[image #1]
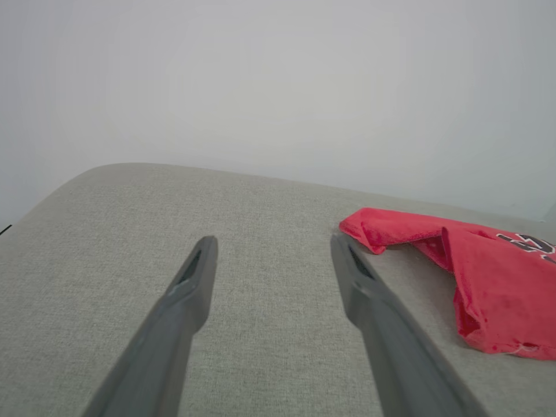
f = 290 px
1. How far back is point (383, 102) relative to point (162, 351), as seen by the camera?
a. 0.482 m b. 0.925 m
a.
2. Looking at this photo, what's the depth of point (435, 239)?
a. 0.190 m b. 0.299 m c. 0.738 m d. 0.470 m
b.
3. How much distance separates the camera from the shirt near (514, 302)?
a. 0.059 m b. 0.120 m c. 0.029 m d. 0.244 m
d.
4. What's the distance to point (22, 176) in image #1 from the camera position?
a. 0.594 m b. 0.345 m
a.
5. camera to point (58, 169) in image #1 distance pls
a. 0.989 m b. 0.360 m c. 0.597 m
c.
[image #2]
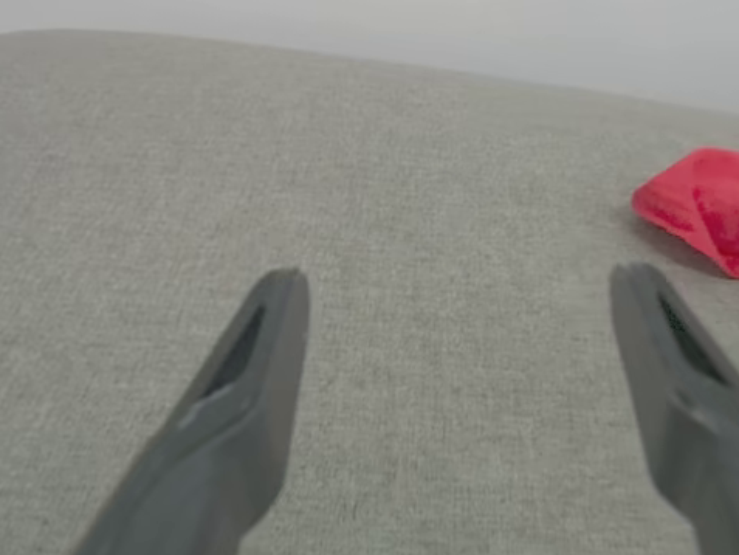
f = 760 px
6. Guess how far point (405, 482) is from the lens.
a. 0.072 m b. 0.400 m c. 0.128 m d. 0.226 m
d.
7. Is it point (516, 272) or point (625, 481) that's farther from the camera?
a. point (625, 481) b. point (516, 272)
b.
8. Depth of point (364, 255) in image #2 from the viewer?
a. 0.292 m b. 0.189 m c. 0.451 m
a.
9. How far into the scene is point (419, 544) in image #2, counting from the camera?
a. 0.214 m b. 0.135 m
a.
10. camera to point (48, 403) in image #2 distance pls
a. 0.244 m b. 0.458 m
a.
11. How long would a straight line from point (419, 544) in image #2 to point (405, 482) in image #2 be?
0.018 m.
